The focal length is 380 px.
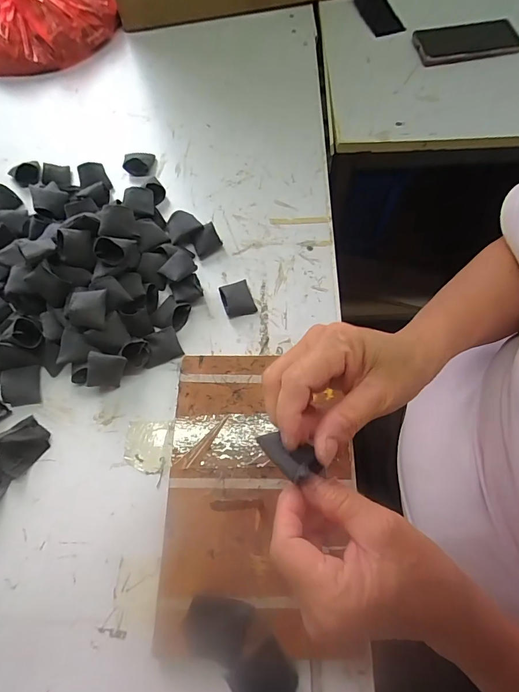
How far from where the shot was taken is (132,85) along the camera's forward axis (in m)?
0.615

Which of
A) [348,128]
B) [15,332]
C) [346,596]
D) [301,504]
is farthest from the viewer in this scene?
[348,128]

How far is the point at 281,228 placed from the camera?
1.668 ft

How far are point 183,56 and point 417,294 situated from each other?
80.2 centimetres

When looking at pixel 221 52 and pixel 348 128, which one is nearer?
pixel 348 128

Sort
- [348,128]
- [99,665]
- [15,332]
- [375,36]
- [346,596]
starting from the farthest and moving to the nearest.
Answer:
[375,36] > [348,128] > [15,332] > [99,665] > [346,596]

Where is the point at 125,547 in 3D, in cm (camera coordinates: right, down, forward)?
(-12.8, 19.3, 36.1)

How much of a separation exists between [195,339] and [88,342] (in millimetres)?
115

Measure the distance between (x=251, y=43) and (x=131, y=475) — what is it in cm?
70.9

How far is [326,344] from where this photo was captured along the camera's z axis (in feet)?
0.710

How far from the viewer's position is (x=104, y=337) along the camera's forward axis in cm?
41.7

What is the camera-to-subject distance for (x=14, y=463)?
0.388 meters

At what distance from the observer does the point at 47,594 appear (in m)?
0.347

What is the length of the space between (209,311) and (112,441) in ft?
0.595

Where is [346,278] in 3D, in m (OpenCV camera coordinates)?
(0.239, -0.186, 1.050)

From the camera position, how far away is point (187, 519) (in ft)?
1.167

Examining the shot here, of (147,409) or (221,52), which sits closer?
(147,409)

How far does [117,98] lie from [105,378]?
472mm

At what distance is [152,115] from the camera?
613mm

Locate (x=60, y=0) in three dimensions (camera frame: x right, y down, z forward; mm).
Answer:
(-321, -556, 636)

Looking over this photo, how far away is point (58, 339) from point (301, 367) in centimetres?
32.6

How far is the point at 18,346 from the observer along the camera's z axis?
41.5 centimetres

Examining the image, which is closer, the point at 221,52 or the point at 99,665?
the point at 99,665
